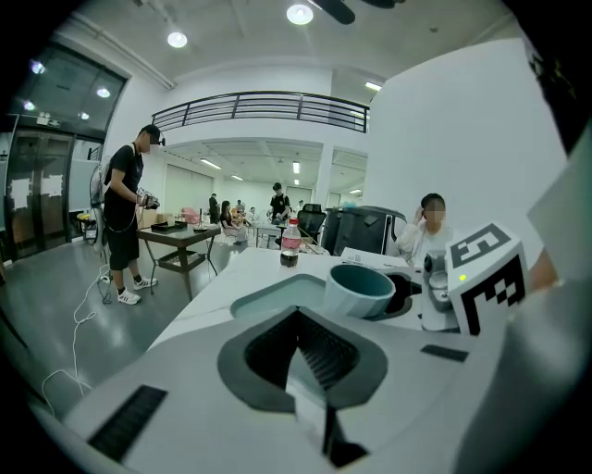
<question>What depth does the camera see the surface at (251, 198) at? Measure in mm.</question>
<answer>Approx. 5459 mm</answer>
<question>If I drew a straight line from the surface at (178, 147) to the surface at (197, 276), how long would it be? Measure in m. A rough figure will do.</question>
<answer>Approx. 3.81 m</answer>
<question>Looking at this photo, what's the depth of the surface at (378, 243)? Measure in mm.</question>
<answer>Approx. 1247 mm</answer>
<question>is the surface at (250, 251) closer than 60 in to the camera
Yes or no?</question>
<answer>Yes</answer>
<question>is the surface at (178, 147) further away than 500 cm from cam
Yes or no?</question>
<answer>No</answer>
